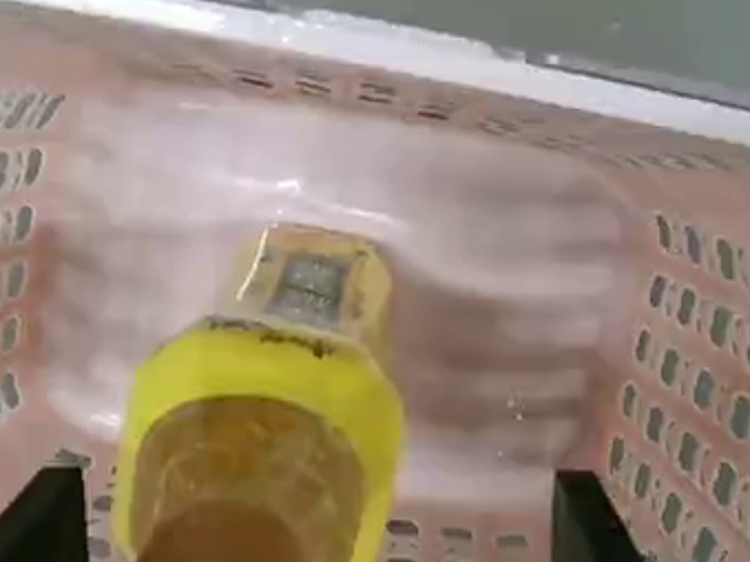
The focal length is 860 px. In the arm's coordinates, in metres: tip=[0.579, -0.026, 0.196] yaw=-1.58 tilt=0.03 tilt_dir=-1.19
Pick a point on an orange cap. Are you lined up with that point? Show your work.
Orange cap: pixel (237, 518)
Where the gripper would land: (324, 478)
Gap right in the image ≈ -0.013 m
Gap up in the image ≈ 0.000 m
Image right, in the arm's axes = (cos(yaw), sin(yaw)) = (cos(-1.58), sin(-1.58)) = (-0.009, -1.000)
Image up, in the arm's axes = (-sin(yaw), cos(yaw)) = (1.000, -0.009)
Move = gap right × image right + gap up × image up = -0.013 × (-0.009, -1.000) + 0.000 × (1.000, -0.009) = (0.000, 0.013) m
Target = tip + move = (0.579, -0.026) + (0.000, 0.013) = (0.579, -0.013) m
Distance to move = √(0.000² + 0.013²) = 0.013 m
Lined up (within 0.02 m)? 0.013 < 0.02, so yes
